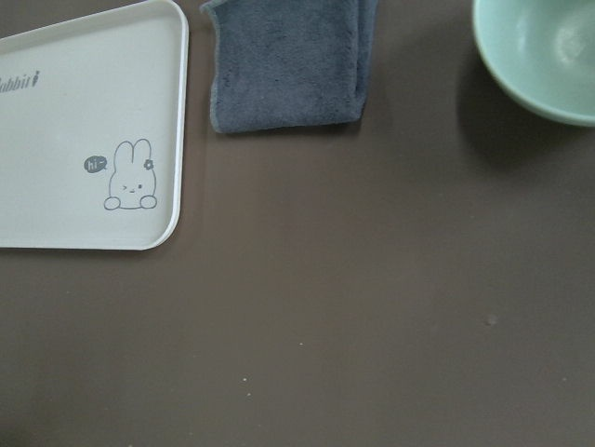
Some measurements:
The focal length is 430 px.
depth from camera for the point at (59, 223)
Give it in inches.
I'd say 16.5in.
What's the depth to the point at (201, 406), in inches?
Roughly 13.5in.
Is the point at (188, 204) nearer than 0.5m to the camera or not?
Yep
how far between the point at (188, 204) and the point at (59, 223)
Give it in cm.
About 15.0cm.
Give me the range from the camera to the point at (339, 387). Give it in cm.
Around 30.4cm.
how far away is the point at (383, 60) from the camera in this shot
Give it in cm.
About 31.3cm from the camera.
